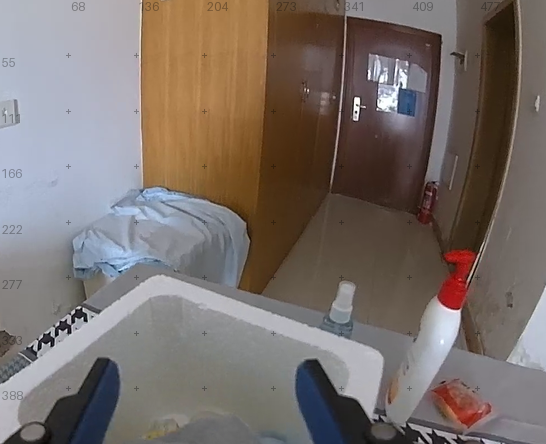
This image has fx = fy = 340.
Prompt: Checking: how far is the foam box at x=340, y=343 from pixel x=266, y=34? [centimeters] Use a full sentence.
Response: The segment joining the foam box at x=340, y=343 and pixel x=266, y=34 has a length of 127 centimeters.

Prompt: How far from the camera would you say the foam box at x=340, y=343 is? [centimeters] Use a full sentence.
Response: In this image, the depth of the foam box at x=340, y=343 is roughly 21 centimeters.

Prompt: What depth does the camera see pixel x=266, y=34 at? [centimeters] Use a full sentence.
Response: The z-distance from the camera to pixel x=266, y=34 is 118 centimeters.

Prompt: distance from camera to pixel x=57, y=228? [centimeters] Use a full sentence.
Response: Pixel x=57, y=228 appears at a camera distance of 110 centimeters.

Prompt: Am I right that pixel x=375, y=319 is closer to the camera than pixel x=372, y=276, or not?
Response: Yes

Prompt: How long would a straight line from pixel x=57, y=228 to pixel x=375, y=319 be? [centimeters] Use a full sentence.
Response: The distance separating pixel x=57, y=228 and pixel x=375, y=319 is roughly 162 centimeters.

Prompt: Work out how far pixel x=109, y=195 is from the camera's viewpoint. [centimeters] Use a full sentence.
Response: In this image, the depth of pixel x=109, y=195 is roughly 136 centimeters.

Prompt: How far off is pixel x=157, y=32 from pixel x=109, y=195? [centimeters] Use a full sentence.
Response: Between pixel x=109, y=195 and pixel x=157, y=32, the distance is 78 centimeters.

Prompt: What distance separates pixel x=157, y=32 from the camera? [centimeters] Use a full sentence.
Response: In camera coordinates, pixel x=157, y=32 has a depth of 129 centimeters.

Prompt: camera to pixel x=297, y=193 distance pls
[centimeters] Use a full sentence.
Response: From the viewpoint of this photo, pixel x=297, y=193 is 222 centimeters away.

